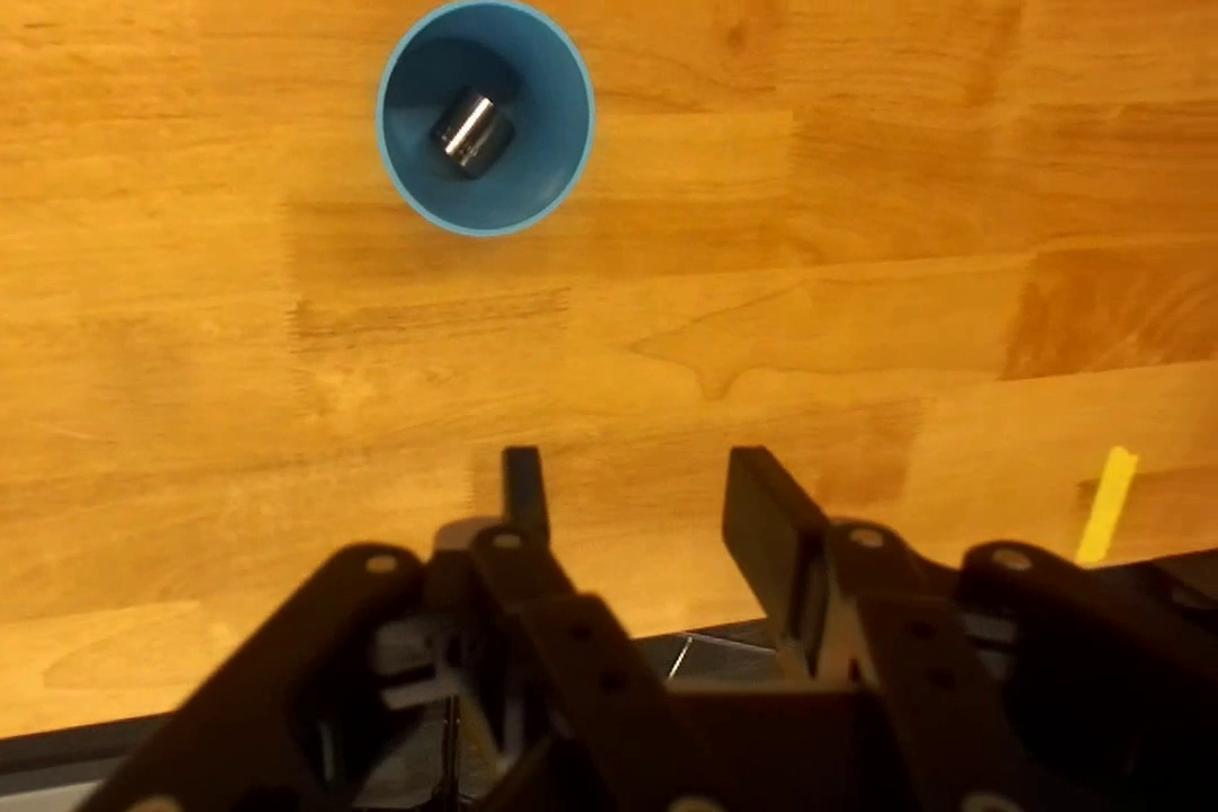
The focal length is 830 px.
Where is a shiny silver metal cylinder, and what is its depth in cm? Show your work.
Position in the image: (474, 131)
Edge pixels: (448, 160), (496, 107)
Apparent size = √((496 − 448)² + (160 − 107)²) = 72 px
Physical size ≈ 3.0 cm
Distance = focal length × physical size / apparent size = 830 × 3.0 / 72 = 34.6 cm
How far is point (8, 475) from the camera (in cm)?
37.9
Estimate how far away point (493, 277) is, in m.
0.39
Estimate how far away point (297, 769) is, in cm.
8.3
